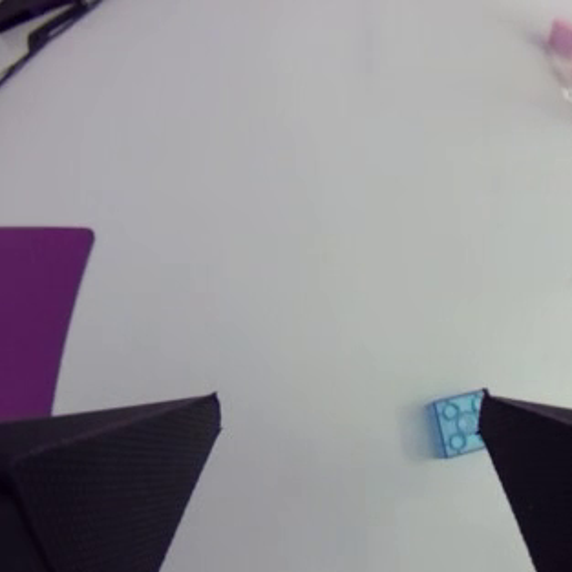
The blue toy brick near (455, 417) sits 0.203 meters from the camera.
